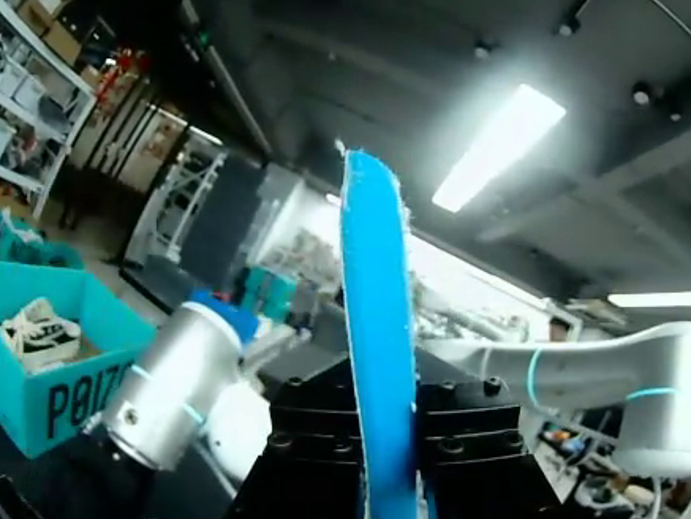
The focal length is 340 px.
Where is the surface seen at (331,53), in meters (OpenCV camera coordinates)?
(-0.240, -2.303, 3.253)

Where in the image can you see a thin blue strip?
(381, 367)

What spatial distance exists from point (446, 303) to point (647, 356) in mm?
1074

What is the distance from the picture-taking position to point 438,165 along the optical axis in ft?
14.452

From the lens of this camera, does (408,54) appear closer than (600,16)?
No

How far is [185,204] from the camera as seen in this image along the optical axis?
4042mm

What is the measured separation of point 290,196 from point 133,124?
400.2 centimetres

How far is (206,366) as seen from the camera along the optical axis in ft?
1.056

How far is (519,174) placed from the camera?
3.522m

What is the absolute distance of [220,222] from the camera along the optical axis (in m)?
1.768

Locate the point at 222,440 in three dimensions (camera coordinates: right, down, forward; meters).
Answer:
(-0.142, 0.198, 0.311)

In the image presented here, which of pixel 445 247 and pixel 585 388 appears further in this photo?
pixel 445 247

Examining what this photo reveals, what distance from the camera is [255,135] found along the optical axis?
219.55 inches

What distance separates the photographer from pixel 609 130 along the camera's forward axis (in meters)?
2.050

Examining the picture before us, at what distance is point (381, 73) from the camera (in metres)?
3.073

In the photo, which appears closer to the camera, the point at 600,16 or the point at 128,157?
the point at 600,16

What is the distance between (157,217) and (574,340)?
4.647 meters

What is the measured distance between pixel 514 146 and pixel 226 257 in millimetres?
1919
